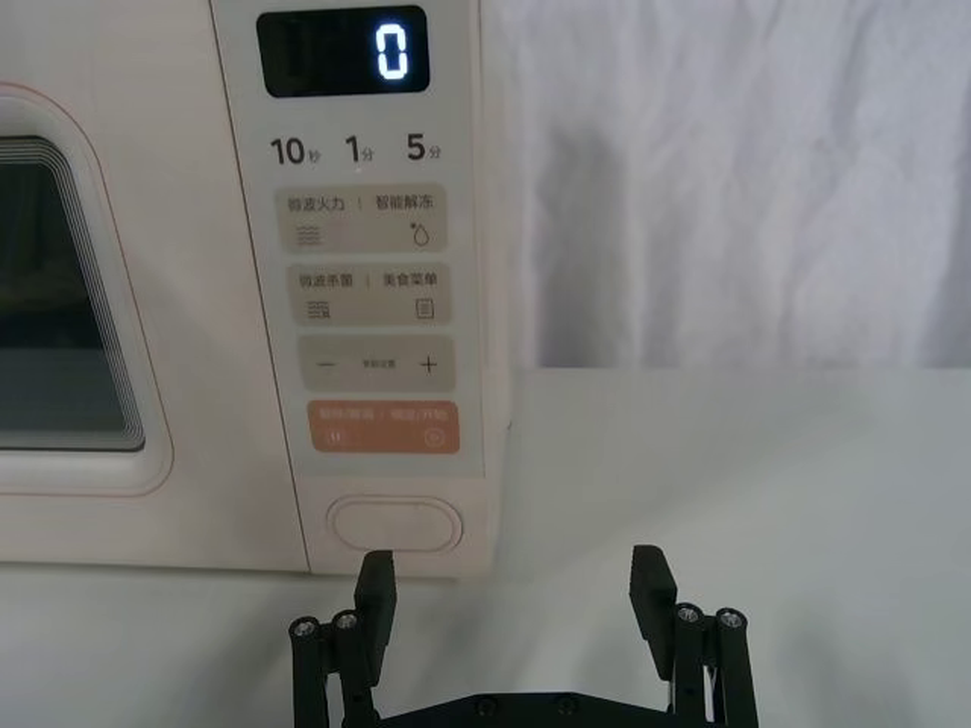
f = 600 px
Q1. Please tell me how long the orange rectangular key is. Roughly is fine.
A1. That's around 2 inches.

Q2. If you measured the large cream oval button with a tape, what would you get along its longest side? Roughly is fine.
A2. About 2 inches.

